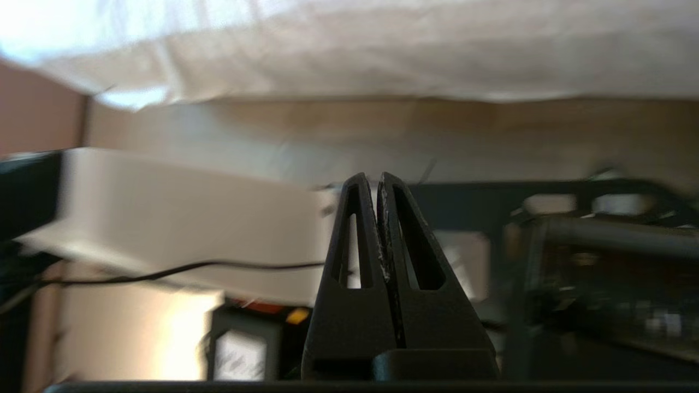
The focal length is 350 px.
distance between the hanging sheet near (383, 48) and point (117, 46) (centimeters):
54.5
distance between point (224, 157) and point (163, 178) (centimeters):
111.7
distance between point (25, 48) and point (301, 142) (centimeters):
73.0
distance between point (77, 209) and point (51, 211) (centimeters):
1.4
farther from viewpoint point (77, 209) vs the hanging sheet near (383, 48):
hanging sheet near (383, 48)
farther item, point (301, 142) vs point (224, 157):
point (224, 157)
